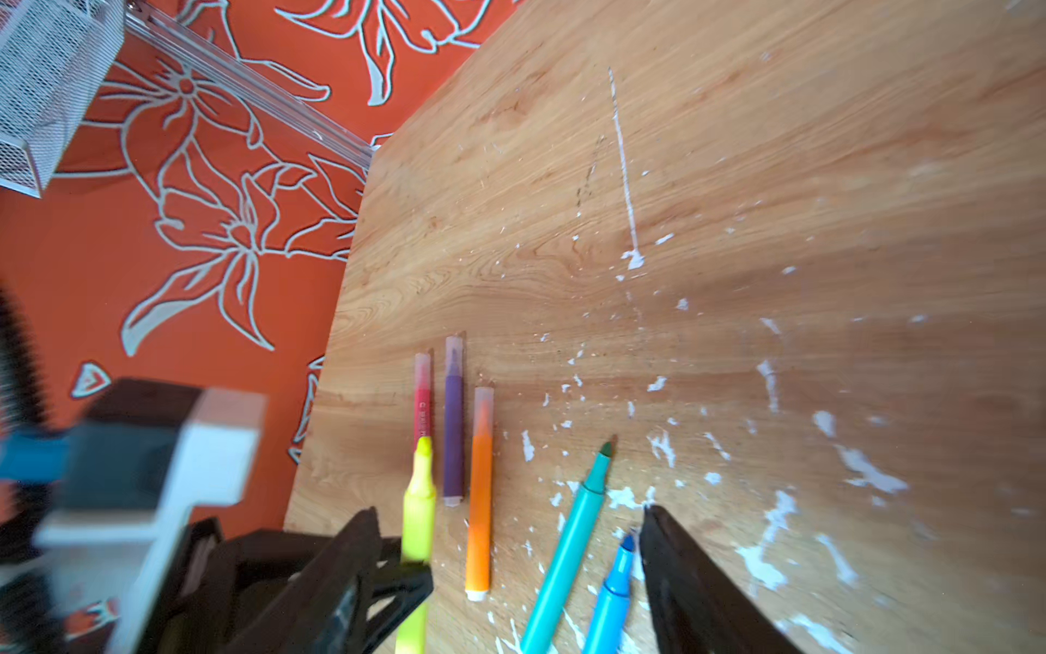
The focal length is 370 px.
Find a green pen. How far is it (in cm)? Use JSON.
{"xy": [579, 527], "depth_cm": 20.7}
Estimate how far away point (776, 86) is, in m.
0.205
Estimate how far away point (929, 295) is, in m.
0.141
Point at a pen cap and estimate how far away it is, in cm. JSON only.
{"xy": [455, 346], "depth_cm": 34.7}
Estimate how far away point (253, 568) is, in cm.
16.3
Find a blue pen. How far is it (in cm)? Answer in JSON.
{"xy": [612, 605], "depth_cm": 18.3}
